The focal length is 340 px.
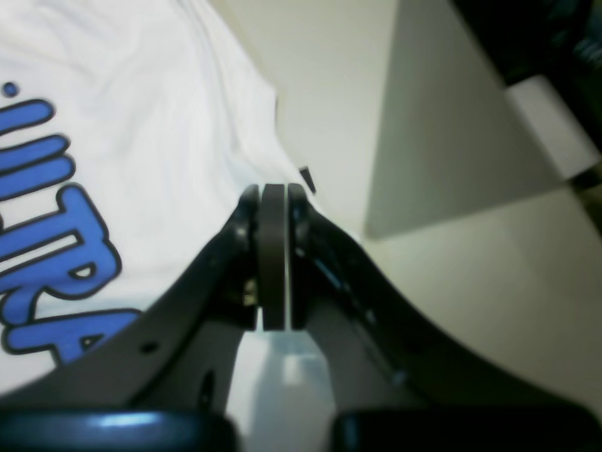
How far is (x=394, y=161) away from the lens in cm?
25.5

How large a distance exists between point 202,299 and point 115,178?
0.188 m

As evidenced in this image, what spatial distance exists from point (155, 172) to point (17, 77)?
11.4 centimetres

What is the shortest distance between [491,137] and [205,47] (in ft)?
0.761

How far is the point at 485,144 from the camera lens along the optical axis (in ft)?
0.886

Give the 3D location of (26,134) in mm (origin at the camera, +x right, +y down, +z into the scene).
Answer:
(-177, -59, 221)

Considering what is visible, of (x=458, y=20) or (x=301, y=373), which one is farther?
(x=458, y=20)

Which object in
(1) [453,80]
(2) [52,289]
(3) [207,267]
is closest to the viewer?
(3) [207,267]

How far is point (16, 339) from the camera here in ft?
0.632

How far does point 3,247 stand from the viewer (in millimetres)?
203

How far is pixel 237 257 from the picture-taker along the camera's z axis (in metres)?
0.086

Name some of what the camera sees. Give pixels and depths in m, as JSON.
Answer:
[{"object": "cloth", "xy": [90, 126], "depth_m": 0.229}]

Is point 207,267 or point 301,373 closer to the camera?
point 207,267

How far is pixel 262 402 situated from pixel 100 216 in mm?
152

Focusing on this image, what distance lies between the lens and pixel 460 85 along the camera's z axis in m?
0.281

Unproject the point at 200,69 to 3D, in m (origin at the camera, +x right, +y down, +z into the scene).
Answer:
(-0.073, -0.114, 0.251)

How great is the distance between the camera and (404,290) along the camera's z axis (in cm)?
23.0

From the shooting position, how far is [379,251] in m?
0.235
